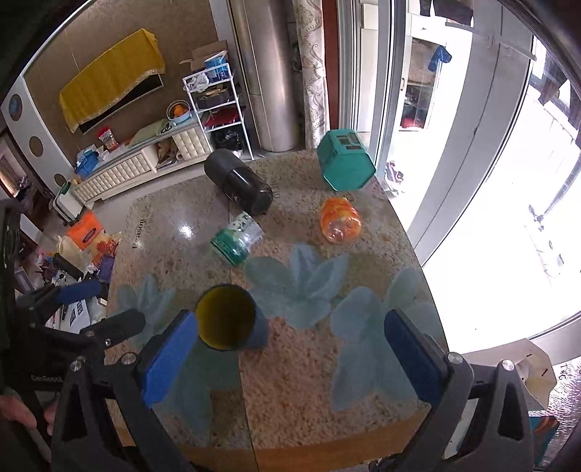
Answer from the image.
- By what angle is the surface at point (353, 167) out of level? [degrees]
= 90
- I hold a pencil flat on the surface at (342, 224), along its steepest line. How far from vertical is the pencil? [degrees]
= 10
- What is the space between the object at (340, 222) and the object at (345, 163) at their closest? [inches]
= 2.7
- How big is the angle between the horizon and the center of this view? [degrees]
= 56
